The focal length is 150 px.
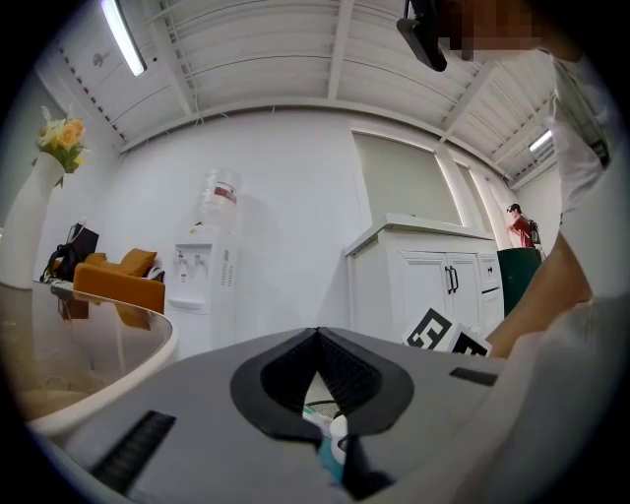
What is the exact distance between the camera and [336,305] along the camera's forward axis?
938mm

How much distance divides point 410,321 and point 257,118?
8.219ft

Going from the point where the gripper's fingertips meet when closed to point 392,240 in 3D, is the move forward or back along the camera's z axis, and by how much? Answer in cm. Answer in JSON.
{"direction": "forward", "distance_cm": 45.0}

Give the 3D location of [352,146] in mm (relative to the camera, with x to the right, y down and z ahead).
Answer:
(409, -1165, 1400)

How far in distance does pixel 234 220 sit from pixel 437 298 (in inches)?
48.85

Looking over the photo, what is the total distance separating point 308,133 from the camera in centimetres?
140.9

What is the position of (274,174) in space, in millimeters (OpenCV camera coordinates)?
(-363, -684, 1195)

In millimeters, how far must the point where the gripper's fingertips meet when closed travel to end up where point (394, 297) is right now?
498

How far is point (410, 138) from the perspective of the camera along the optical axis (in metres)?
1.684

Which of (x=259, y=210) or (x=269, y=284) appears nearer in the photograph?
(x=269, y=284)

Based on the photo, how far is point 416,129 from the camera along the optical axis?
1686 mm

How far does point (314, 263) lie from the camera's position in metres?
1.004

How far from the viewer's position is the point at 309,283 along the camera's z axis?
38.00 inches

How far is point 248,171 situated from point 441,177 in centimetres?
254.5

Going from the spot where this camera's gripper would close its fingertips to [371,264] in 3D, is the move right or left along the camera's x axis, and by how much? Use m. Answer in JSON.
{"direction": "right", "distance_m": 0.265}

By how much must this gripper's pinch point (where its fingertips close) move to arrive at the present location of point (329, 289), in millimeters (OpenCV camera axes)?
(83, 196, 854)

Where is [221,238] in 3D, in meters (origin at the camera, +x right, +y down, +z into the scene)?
(-0.508, -0.074, 0.729)

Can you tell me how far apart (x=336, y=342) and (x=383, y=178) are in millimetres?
1812

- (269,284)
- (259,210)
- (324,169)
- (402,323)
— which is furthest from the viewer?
(324,169)

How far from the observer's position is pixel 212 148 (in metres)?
1.281

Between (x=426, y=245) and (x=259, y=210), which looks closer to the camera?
(x=426, y=245)

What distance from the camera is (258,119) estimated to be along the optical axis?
57.70 inches

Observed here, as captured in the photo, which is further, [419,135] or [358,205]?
[419,135]

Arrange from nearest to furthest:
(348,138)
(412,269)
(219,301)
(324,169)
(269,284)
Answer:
1. (412,269)
2. (219,301)
3. (269,284)
4. (324,169)
5. (348,138)

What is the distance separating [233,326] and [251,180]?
1.150m

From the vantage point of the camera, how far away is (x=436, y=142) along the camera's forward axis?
5.520ft

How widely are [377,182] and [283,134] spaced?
116.4cm
